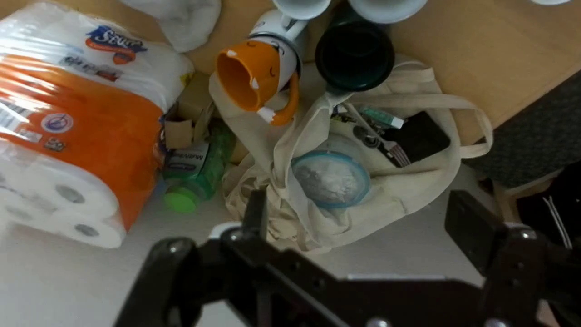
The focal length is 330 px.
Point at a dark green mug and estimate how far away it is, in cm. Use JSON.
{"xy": [354, 53], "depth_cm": 50.8}
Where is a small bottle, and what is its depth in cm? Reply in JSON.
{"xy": [194, 168], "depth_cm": 59.8}
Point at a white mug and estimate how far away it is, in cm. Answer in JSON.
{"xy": [392, 15], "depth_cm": 36.0}
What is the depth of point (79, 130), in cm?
43.6
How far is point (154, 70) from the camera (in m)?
0.532
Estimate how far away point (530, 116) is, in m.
0.871
